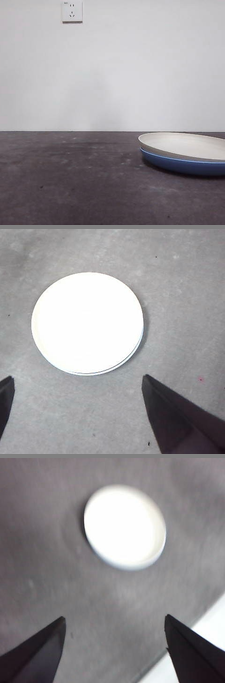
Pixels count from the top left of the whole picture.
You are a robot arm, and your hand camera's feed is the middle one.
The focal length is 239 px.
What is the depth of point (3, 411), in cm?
10.8
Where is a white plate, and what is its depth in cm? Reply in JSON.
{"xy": [87, 322], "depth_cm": 46.0}
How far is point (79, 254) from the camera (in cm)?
55.7
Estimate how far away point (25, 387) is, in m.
0.418
